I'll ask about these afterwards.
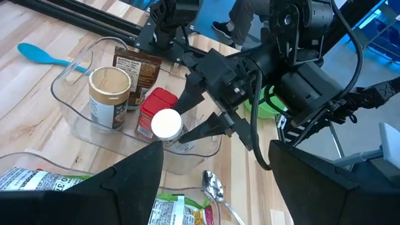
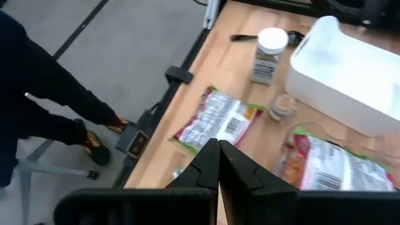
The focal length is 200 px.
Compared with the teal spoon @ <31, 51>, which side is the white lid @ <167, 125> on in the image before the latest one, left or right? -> right
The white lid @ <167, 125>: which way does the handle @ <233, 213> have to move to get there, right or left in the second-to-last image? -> left
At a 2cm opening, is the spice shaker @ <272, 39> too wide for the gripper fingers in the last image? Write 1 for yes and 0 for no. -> 1
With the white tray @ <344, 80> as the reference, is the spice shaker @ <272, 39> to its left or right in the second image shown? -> left
